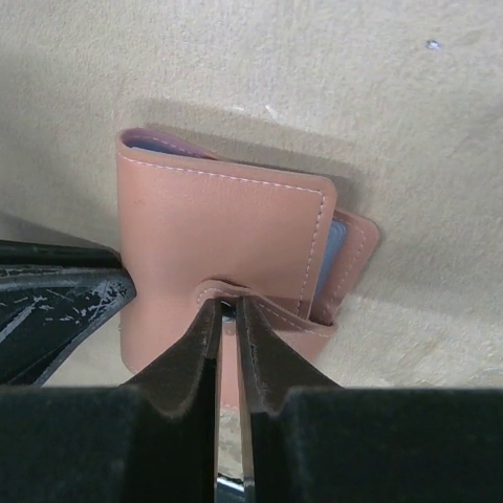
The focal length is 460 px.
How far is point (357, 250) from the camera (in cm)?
12.9
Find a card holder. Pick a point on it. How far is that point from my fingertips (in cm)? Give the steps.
Where the fingertips would meet: at (228, 305), depth ≈ 15.0 cm
Card holder: at (226, 222), depth ≈ 12.8 cm
Ahead = object depth - fingertip depth = 12.8 - 15.0 = -2.2 cm
Right of the fingertips ≈ 0.0 cm
Down from the fingertips ≈ -2.5 cm
Total distance = √(ahead² + right² + down²) = √((-2.2)² + 0.0² + (-2.5)²) = 3.3 cm
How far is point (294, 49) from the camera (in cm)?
10.6
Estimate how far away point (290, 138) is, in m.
0.119
